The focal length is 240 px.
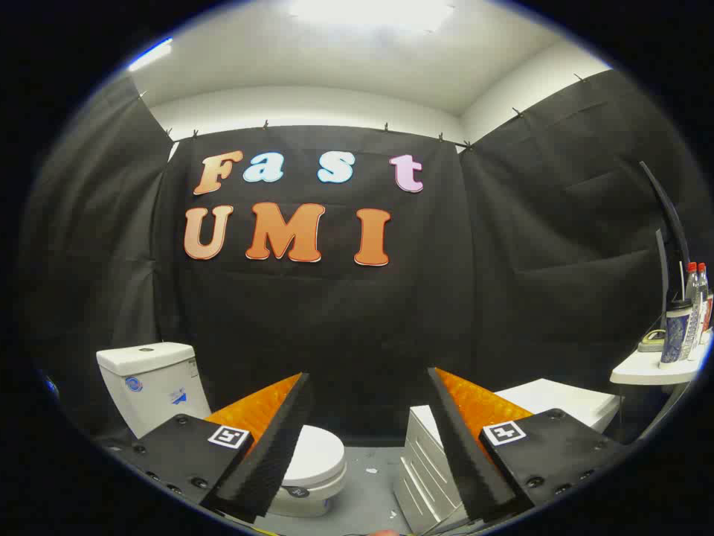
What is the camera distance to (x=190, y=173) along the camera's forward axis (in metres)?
1.29

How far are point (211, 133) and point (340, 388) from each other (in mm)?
2227

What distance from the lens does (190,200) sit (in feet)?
4.12

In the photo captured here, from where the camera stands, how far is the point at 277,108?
4.973 ft

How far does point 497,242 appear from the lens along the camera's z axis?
1.15 meters

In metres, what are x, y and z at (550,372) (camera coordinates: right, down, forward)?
(0.869, 0.534, 0.735)

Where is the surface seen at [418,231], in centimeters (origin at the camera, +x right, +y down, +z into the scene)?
(33.8, -23.7, 131.1)

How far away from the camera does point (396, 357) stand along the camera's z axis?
3.918 ft

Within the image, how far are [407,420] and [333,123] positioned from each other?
2.31 metres

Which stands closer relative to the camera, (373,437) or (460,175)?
(373,437)

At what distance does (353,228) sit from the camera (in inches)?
50.61

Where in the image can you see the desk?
(642, 370)

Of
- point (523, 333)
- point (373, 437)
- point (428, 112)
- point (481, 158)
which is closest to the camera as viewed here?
point (523, 333)

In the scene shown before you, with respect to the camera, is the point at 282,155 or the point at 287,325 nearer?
the point at 287,325

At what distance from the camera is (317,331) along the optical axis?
1188 mm

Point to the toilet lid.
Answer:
[317,455]

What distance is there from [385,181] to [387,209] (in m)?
0.22

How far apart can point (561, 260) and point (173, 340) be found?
2.10m

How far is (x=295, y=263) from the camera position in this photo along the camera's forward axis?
1.23m
